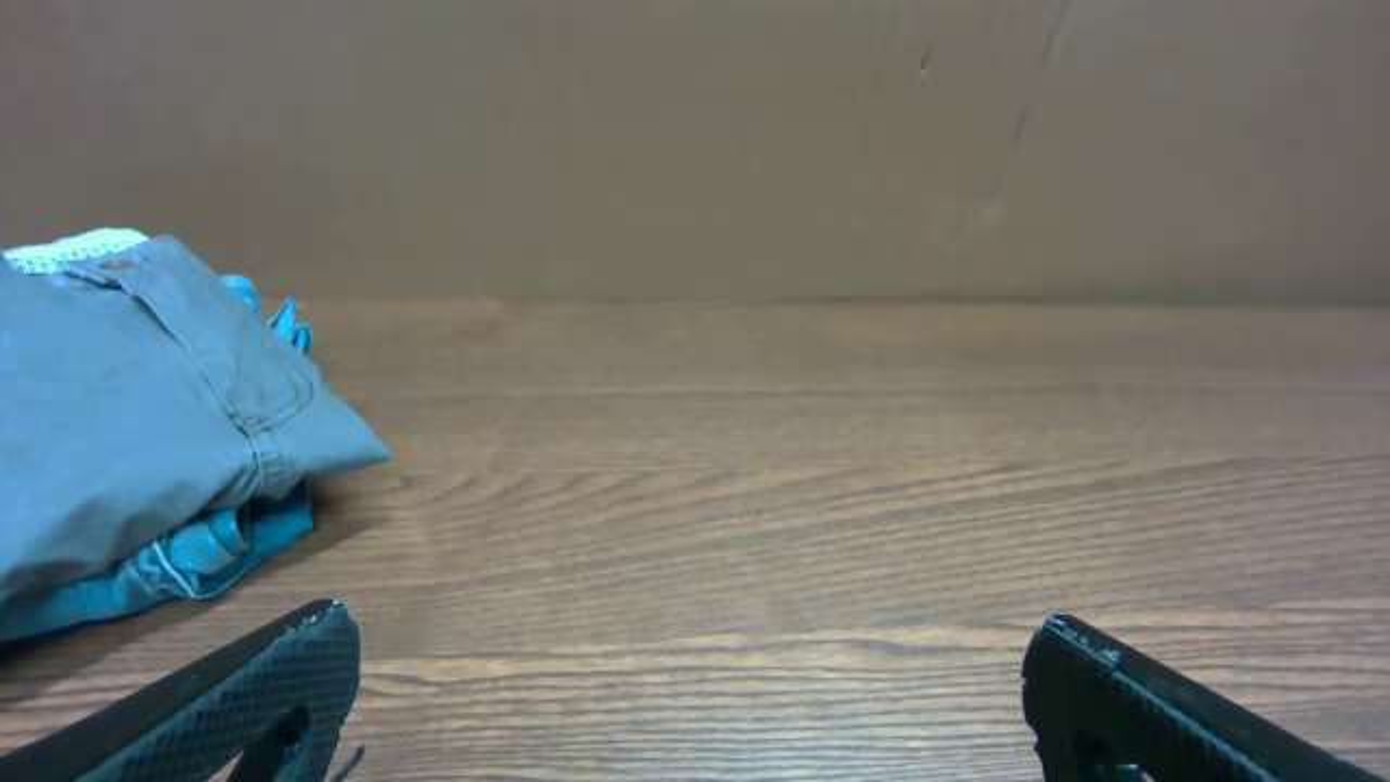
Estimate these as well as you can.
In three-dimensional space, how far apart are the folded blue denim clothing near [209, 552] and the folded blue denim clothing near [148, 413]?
roughly 6 centimeters
